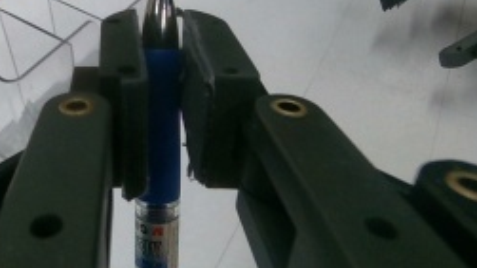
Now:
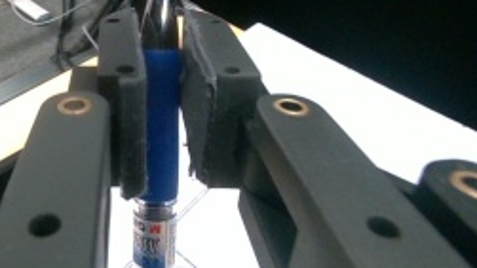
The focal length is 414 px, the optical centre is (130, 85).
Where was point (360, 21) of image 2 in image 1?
out of view
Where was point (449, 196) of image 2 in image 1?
on the gripper
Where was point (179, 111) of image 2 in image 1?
on the gripper
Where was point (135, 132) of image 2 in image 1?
on the gripper
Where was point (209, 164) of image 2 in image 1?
on the gripper
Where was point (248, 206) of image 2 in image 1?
on the gripper
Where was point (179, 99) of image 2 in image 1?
on the gripper
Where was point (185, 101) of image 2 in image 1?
on the gripper
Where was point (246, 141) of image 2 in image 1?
on the gripper
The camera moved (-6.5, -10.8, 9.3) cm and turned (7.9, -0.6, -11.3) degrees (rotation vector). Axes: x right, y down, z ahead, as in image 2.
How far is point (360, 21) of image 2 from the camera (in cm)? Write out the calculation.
Same point in image 1: out of view, so can't triangulate
Depth by eye ≈ 108.0 cm
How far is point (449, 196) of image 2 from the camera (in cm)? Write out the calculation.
Same point in image 1: it moves with the camera, so can't triangulate
Depth by eye ≈ 6.0 cm
